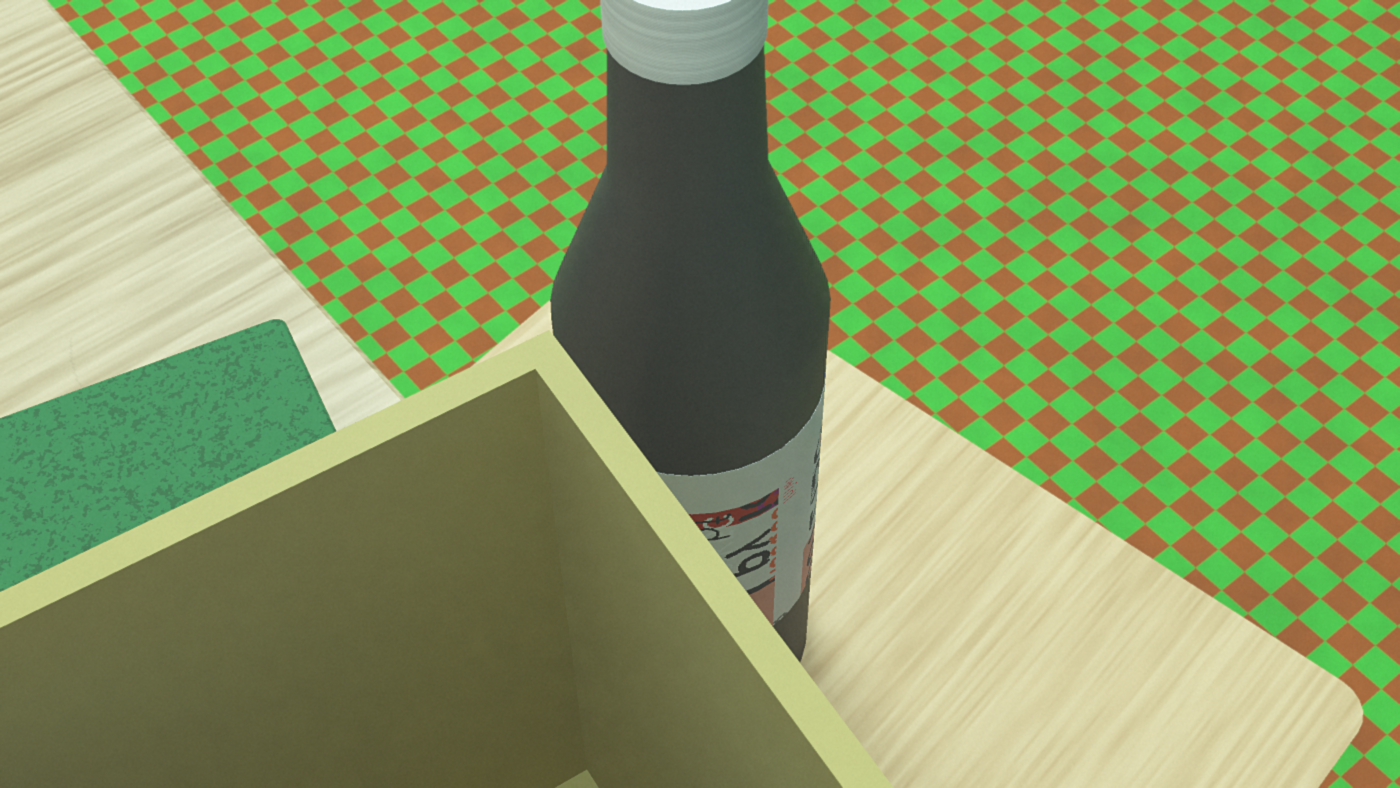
**How far off is the bottle at x=704, y=292 from whoever took this picture, in mm? Roughly is fine. Answer in a sentence.**
I'd say 363 mm.

**How far off is the surface at x=529, y=683 from whoever took this picture, in mm? Roughly is fine. Answer in a sentence.**
I'd say 428 mm.

**How far off is the surface at x=730, y=142 from whoever took this picture, in mm? Roughly is fine. Answer in a sentence.**
I'd say 342 mm.

**How far off is the surface at x=1240, y=7 from whoever took this picture, in mm? Roughly is fine. Answer in a sentence.**
I'd say 1731 mm.

